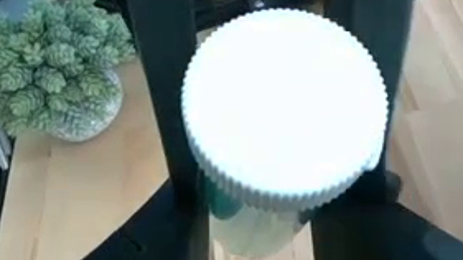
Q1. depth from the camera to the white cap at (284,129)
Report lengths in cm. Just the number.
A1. 6.8

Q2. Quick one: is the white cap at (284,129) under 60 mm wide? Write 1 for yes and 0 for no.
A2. 1

